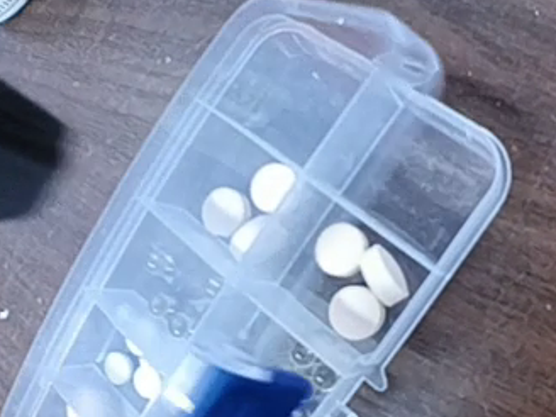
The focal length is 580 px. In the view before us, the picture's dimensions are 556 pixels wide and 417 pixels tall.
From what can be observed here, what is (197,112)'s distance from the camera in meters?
0.146

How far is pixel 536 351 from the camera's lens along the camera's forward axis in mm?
103

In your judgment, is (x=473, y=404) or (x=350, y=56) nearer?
(x=473, y=404)

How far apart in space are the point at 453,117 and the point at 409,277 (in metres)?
0.033

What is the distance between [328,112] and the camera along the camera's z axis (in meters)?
0.127

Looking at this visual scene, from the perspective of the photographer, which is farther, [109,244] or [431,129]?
[109,244]

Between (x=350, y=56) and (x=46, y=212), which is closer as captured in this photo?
(x=350, y=56)

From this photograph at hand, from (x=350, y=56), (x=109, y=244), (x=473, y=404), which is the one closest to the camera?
(x=473, y=404)

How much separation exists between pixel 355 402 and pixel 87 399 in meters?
0.073

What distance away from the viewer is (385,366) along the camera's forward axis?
115 millimetres

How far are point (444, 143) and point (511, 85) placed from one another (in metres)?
0.020

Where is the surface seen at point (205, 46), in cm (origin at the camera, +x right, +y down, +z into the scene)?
(-2.0, -4.3, 15.0)

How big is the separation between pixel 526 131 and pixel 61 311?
0.129m

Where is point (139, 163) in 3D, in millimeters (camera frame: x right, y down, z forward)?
(-37, -12, 152)

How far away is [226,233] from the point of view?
132 millimetres

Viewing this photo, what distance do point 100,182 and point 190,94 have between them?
1.40 inches

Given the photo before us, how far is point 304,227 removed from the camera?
0.123 m

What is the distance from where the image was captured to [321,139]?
0.410ft

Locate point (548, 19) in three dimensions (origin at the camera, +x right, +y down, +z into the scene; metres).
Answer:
(0.058, -0.043, 0.113)

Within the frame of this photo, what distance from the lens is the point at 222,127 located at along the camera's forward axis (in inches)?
5.56

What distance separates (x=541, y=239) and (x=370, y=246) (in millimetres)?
35

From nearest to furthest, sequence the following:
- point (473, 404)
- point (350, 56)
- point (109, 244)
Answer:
point (473, 404) → point (350, 56) → point (109, 244)

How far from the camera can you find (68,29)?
176 millimetres
